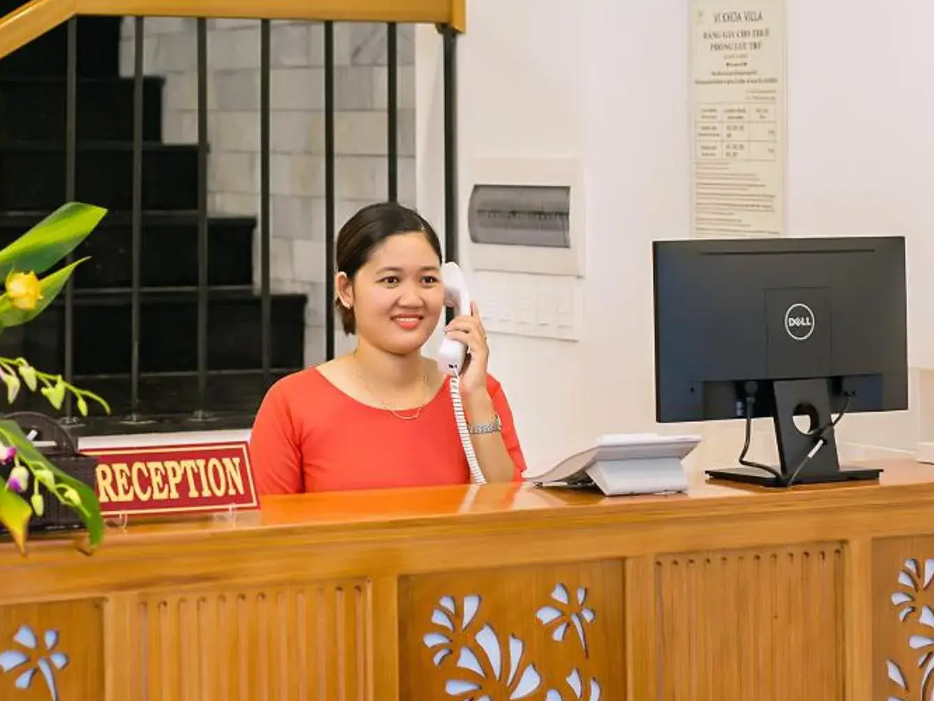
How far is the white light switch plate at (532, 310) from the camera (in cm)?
468.8
